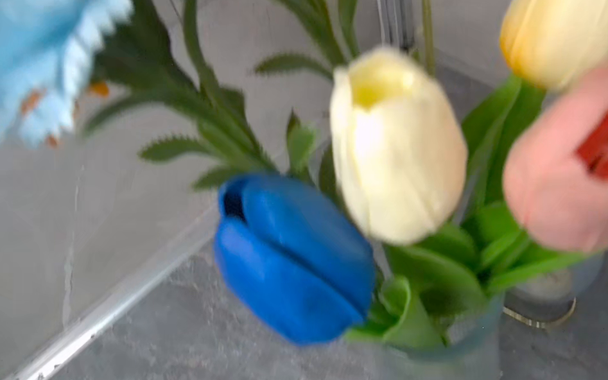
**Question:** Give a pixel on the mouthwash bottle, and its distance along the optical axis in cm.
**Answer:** Not visible.

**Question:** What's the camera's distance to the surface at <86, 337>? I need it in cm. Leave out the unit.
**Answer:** 47.5

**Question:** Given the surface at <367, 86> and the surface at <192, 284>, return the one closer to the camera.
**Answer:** surface at <367, 86>

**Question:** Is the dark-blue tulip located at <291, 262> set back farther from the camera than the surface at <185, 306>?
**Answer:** No.

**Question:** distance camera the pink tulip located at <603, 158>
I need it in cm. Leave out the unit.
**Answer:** 7.5

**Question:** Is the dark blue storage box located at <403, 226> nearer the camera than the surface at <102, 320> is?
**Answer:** Dark blue storage box not visible.

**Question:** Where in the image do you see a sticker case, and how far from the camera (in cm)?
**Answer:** No sticker case in view.

